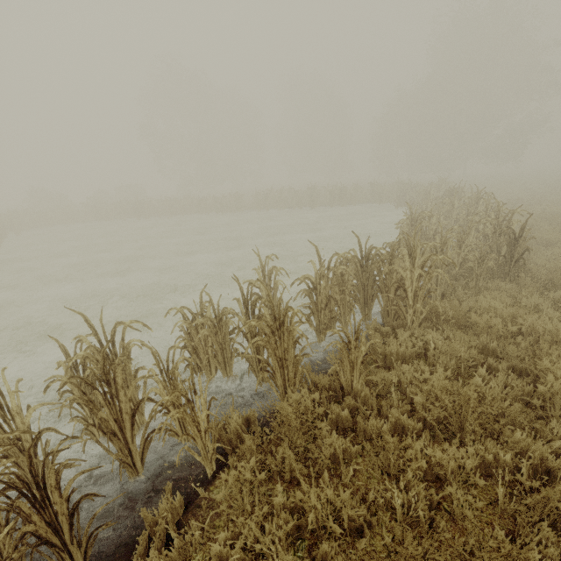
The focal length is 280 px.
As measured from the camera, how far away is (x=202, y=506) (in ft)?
9.71

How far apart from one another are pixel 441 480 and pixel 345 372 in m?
1.51

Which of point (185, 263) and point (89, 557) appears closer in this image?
point (89, 557)

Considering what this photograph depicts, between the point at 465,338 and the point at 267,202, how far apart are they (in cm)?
2169

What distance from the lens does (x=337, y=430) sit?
144 inches

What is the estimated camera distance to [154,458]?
3.60 metres

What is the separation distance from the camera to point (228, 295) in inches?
359

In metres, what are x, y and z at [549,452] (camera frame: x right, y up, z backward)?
(2.87, -1.84, -3.00)

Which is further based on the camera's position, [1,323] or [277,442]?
[1,323]

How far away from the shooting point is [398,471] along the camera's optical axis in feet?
10.3

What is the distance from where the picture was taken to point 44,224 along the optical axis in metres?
25.9

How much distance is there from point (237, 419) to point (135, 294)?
26.4ft

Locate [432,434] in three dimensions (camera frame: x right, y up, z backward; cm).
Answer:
(191, -193, -353)

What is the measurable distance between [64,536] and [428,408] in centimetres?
378

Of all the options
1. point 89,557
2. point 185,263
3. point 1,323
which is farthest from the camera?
point 185,263

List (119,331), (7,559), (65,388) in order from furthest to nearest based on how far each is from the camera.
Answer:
(119,331), (65,388), (7,559)

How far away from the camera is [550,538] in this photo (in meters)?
2.27

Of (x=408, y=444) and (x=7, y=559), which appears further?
(x=408, y=444)

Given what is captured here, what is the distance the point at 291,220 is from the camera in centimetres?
2100
